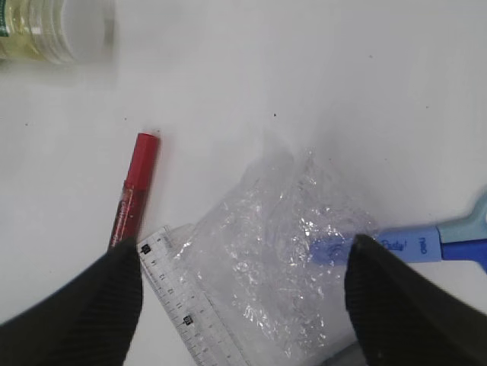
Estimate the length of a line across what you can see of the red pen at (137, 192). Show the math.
Actual span ≈ 1.5 cm
Edge pixels: (123, 189), (148, 196)
Span in the image = √((148 − 123)² + (196 − 189)²) = 26 px
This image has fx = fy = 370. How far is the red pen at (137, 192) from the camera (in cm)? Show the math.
Distance = focal length × actual span / span in the image = 370 × 1.5 / 26 = 21.3 cm
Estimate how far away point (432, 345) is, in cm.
7.2
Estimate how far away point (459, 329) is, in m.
0.071
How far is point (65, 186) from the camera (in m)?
0.241
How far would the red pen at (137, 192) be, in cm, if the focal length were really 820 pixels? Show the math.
Distance = focal length × actual span / span in the image = 820 × 1.5 / 26 = 47.3 cm
